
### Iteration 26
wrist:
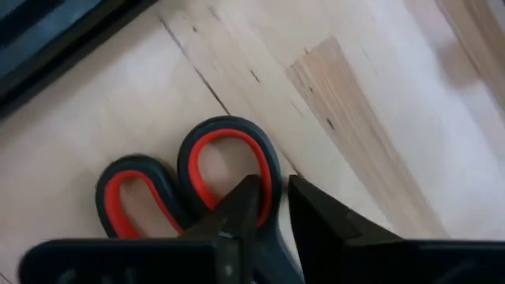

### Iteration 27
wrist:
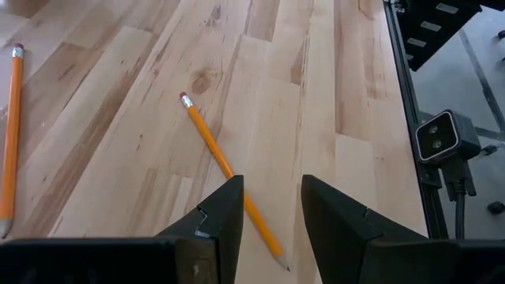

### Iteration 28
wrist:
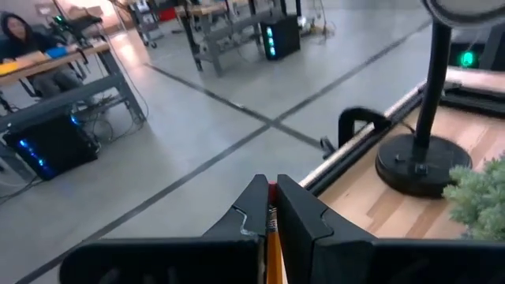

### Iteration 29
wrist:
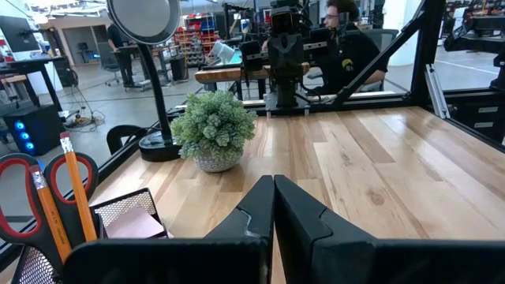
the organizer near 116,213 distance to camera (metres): 0.335
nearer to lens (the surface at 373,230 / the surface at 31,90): surface at 373,230
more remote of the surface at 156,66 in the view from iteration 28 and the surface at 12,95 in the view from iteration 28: surface at 156,66 in the view from iteration 28
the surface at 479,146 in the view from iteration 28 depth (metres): 0.416
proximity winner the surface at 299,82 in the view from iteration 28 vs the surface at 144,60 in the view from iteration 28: surface at 299,82 in the view from iteration 28
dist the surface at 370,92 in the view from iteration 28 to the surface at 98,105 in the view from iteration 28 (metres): 2.644
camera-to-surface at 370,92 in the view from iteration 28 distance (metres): 2.284
